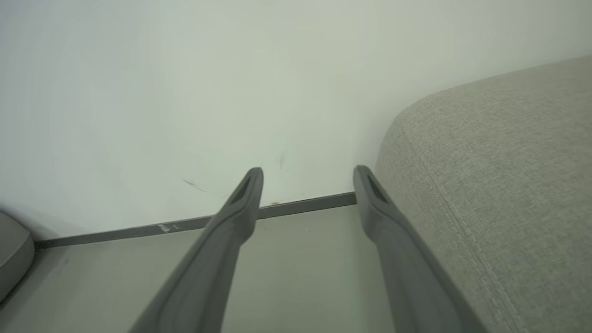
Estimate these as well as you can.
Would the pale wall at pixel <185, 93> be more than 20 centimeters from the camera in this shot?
Yes
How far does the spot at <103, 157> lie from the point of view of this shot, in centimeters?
Approximately 54.4 centimeters
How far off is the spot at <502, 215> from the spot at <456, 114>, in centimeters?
Approximately 12.4 centimeters
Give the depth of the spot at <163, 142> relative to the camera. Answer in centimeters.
Approximately 50.5 centimeters
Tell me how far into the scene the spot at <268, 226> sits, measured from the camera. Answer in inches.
Approximately 24.9 inches
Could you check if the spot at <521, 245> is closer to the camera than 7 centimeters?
No
